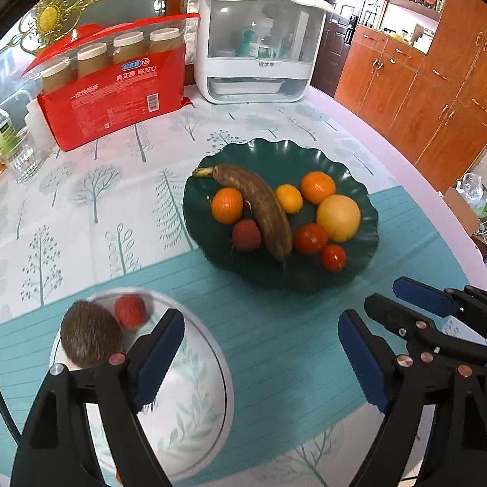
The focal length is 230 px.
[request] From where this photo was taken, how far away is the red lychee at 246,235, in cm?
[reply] 22.9cm
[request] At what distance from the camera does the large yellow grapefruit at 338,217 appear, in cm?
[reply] 23.8cm
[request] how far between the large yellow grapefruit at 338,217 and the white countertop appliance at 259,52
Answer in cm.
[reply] 38.1cm
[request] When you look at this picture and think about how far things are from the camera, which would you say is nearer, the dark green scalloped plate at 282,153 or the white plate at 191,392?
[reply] the white plate
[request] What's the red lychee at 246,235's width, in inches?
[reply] 1.1in
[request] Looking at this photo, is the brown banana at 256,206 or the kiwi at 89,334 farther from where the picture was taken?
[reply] the brown banana
